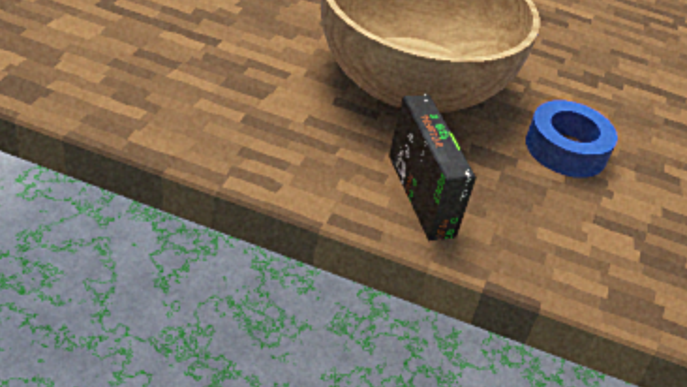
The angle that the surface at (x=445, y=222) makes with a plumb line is 0 deg.
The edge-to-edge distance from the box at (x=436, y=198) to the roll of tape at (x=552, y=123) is 3.0 inches.
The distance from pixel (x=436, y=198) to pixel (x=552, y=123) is 5.4 inches.
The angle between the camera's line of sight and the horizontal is 42 deg.
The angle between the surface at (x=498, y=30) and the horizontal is 68 deg.
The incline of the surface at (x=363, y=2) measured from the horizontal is 63 deg.
